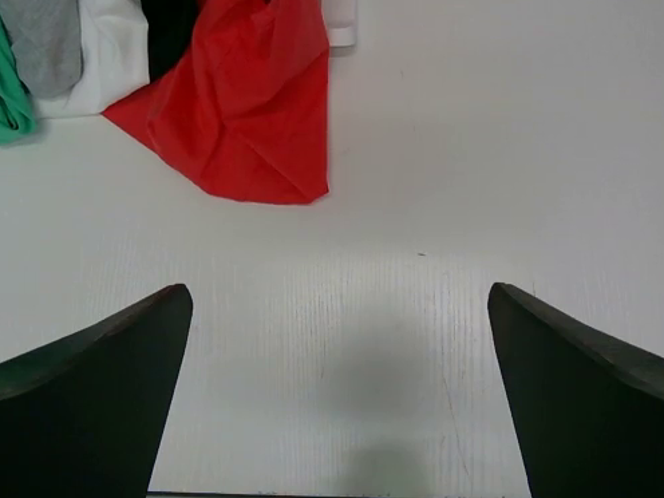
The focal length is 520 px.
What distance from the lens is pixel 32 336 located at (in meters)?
0.430

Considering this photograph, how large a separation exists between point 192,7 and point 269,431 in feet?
1.076

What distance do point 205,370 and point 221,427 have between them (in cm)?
4.5

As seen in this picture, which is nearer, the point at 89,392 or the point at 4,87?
the point at 89,392

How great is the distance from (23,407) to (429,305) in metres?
0.348

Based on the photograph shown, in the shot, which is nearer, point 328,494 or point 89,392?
point 89,392

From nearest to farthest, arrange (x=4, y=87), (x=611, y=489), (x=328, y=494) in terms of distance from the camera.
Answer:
1. (x=611, y=489)
2. (x=328, y=494)
3. (x=4, y=87)

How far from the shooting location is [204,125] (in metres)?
0.406

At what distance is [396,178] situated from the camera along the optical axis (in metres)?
0.418

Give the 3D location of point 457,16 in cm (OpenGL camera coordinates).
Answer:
(10.6, 19.6, -43.2)

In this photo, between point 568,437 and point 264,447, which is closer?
point 568,437

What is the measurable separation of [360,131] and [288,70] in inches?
3.24

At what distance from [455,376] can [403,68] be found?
251 mm

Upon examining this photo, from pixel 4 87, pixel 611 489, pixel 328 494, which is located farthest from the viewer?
pixel 4 87

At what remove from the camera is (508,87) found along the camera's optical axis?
0.419 metres

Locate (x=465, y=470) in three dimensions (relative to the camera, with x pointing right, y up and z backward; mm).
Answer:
(98, -162, -384)

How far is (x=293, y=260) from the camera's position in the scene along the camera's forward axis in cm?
41.7

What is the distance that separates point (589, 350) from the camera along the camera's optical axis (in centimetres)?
9.3

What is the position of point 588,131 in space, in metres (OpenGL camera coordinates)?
(0.204, 0.093, -0.408)

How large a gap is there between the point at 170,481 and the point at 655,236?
1.361 feet

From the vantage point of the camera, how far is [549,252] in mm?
398

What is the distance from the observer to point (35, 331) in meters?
0.430

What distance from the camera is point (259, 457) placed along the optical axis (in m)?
0.400
